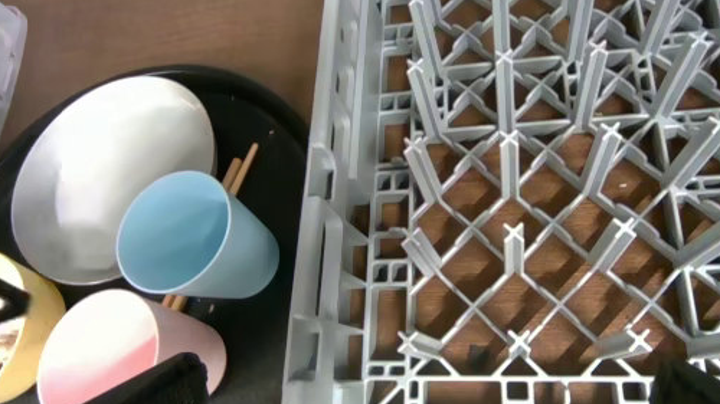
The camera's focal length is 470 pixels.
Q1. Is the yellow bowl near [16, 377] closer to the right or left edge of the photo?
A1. left

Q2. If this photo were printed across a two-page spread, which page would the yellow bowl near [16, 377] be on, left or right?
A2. left

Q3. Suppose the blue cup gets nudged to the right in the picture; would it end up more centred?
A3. yes

